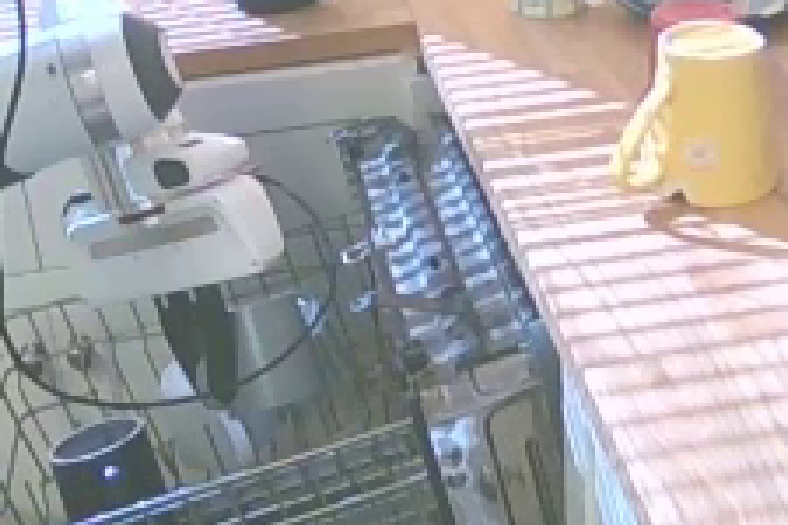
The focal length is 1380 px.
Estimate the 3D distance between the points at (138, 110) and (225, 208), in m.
0.108
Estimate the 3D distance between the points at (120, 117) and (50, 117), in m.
0.048
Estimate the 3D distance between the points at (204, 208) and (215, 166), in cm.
3.3
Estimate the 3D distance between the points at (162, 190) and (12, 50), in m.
0.157
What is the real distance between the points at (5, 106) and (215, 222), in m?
0.184
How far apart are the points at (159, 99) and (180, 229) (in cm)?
13.2
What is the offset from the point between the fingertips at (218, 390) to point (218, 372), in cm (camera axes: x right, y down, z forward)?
0.2, -1.7, -1.4
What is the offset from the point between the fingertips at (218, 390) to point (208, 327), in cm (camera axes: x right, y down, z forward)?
-0.5, -5.5, -2.0
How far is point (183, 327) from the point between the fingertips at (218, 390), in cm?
6.0
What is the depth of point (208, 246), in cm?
105.6
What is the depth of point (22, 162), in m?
0.966
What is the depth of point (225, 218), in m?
1.035
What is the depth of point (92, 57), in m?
0.962
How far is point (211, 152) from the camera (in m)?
1.051
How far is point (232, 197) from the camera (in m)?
1.043
